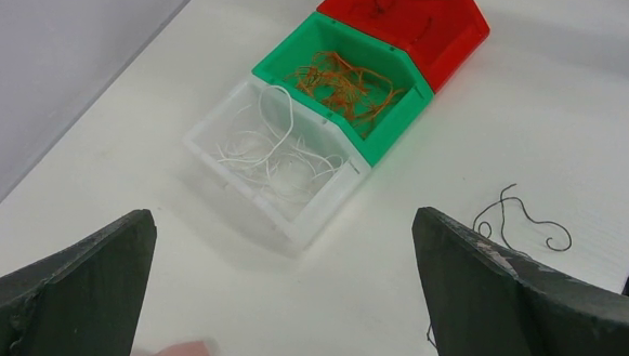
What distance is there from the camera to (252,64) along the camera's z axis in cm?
67.1

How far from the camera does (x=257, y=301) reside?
504 millimetres

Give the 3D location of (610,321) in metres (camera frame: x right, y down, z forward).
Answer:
(0.039, 0.019, 0.065)

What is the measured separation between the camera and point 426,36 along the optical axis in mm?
614

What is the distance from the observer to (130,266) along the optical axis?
123 mm

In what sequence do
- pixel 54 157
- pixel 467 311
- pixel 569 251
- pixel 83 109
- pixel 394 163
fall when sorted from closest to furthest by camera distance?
pixel 467 311, pixel 569 251, pixel 394 163, pixel 54 157, pixel 83 109

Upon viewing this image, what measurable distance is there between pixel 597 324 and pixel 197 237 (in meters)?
0.52

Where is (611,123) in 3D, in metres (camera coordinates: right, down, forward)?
(0.328, -0.060, 0.531)

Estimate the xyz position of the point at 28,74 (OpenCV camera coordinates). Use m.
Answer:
(-0.396, -0.143, 0.615)

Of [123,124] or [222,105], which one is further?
[123,124]

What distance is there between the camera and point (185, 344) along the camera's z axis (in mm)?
459

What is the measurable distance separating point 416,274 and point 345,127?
0.555ft

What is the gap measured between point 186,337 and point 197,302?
3.7 cm

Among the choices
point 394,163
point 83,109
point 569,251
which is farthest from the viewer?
point 83,109

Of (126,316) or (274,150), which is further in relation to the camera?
(274,150)

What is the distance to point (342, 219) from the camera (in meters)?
0.53

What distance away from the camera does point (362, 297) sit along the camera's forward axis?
0.49 metres

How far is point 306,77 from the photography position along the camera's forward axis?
0.61 meters

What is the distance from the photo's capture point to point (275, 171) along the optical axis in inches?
22.43

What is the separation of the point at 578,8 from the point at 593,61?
91 millimetres

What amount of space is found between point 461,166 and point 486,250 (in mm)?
451

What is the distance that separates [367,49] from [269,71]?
121mm
